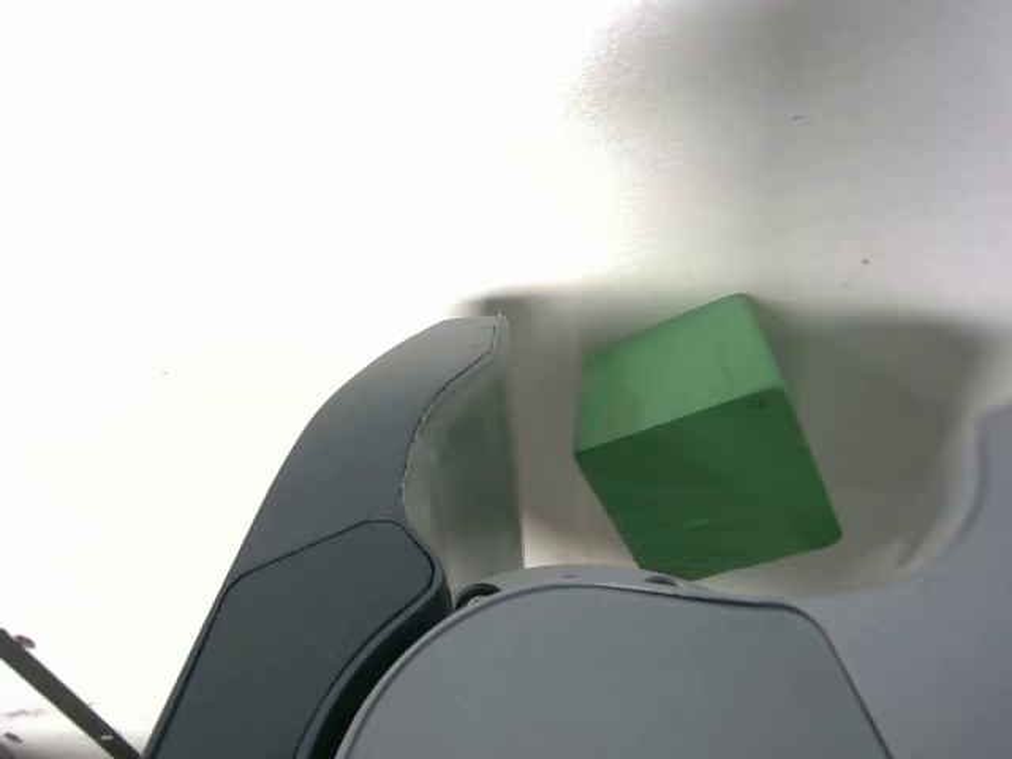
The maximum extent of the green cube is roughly 5.3 cm.
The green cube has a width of 3.7 cm.
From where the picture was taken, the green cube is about 11.1 cm away.
